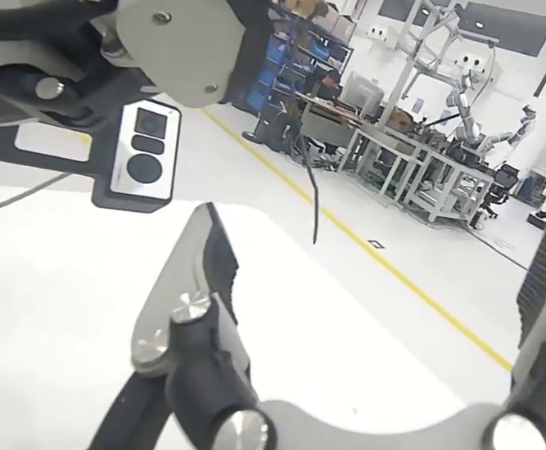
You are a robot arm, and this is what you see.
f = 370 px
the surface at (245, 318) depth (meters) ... 0.552
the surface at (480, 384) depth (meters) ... 1.770
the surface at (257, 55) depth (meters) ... 0.159
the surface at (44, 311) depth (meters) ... 0.477
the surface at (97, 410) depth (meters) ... 0.399
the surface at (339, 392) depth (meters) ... 0.479
